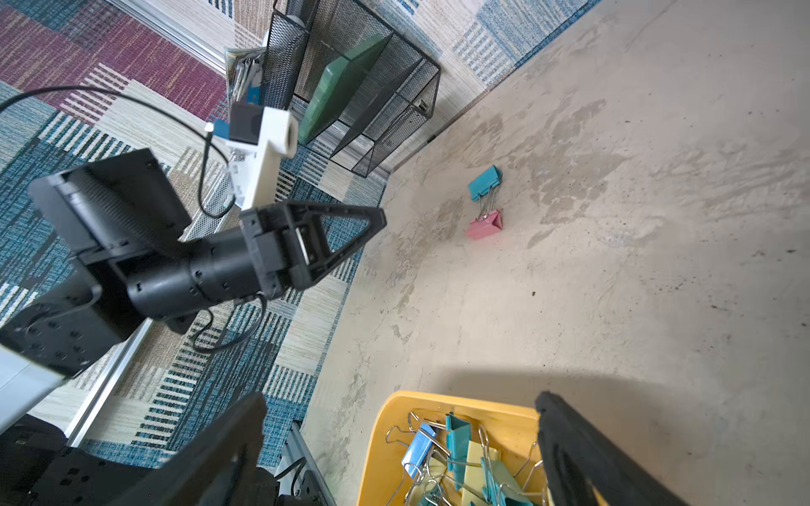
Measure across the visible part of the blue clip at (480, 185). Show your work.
True size: about 5.3 cm
Opposite edges: (470, 193), (500, 171)
Apparent size = sqrt((500 - 470)^2 + (193 - 171)^2) = 37 px
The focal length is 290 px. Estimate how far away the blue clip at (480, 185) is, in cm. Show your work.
Depth = focal length * true size / apparent size = 290 * 5.3 / 37 = 41.5 cm
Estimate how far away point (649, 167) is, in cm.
24.6
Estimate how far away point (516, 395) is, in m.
0.266
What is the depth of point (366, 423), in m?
0.458
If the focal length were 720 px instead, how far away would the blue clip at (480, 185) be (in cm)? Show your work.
Depth = focal length * true size / apparent size = 720 * 5.3 / 37 = 103.1 cm
